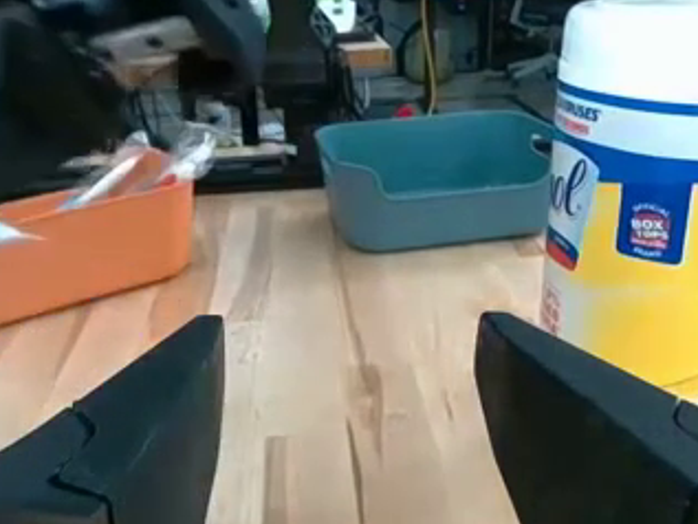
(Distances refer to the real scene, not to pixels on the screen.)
Report the point-to-point distance between the point at x=183, y=23 and the point at x=386, y=274.
Approximately 0.359 m

Report the point-to-point distance between the point at x=492, y=375 and the point at x=382, y=516.
Approximately 0.247 m

Report the point-to-point distance between the point at x=443, y=172 and the point at x=630, y=280.
Approximately 0.447 m

Along the viewing direction, how far away is the point at x=183, y=23?
Approximately 0.219 m

Where along the depth axis is the point at x=443, y=172, counting from the camera?
Approximately 0.708 m

closer one? the point at x=492, y=375 / the point at x=382, y=516
The point at x=492, y=375

Tell me if the point at x=467, y=494 is beyond 0.5 m from the camera.
Nope

